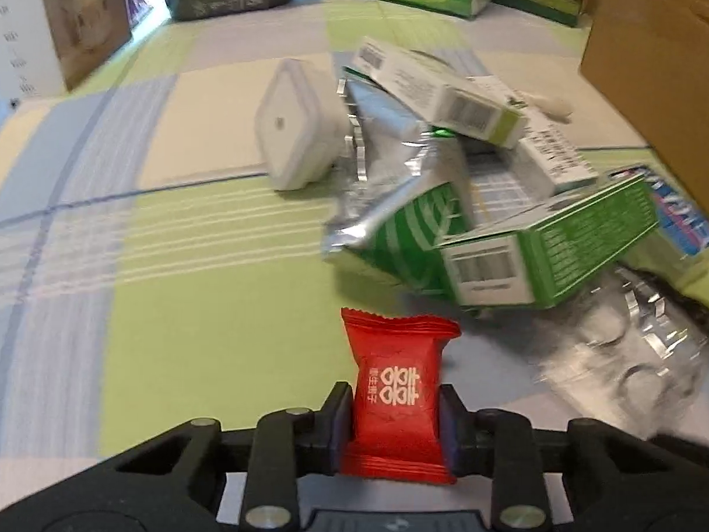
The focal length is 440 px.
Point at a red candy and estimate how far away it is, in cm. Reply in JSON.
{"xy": [396, 354], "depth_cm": 15.1}
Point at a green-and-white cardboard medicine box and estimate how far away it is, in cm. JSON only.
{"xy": [445, 98], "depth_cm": 21.9}
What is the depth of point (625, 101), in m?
0.340
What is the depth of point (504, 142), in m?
0.257
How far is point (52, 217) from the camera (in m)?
0.222
